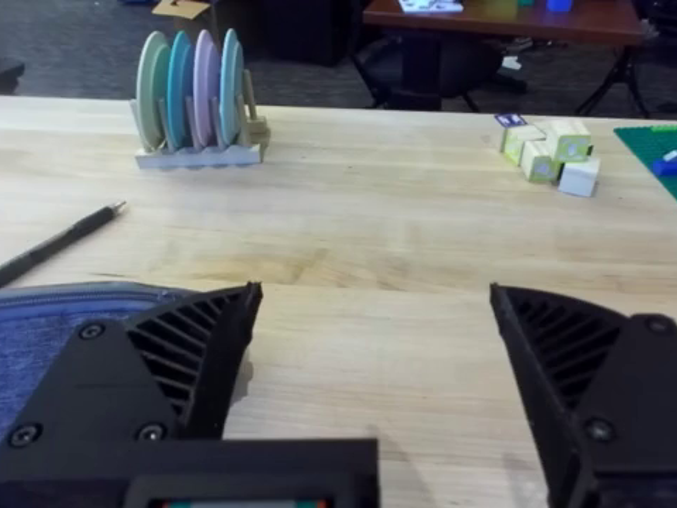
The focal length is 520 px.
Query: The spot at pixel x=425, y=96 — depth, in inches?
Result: roughly 56.9 inches
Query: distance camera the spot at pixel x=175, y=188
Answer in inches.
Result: roughly 20.4 inches
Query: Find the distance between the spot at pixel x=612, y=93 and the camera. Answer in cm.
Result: roughly 253.4 centimetres
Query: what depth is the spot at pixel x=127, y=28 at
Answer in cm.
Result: roughly 357.2 centimetres
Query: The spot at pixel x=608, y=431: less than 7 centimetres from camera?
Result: no
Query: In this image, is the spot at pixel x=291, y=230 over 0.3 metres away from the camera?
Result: yes
